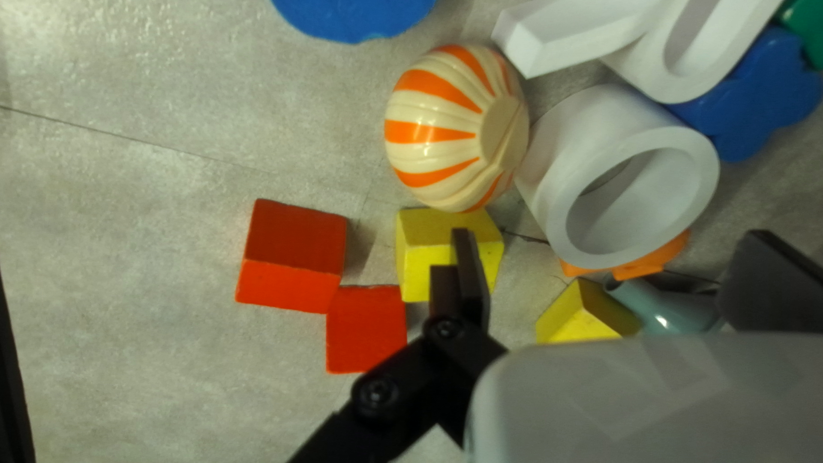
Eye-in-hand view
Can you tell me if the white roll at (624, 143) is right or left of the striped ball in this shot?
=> right
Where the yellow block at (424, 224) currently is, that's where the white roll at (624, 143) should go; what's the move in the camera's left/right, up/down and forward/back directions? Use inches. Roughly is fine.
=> left 3 in, then down 1 in, then forward 2 in
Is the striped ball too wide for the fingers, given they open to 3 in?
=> no
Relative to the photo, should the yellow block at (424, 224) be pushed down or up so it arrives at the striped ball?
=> up
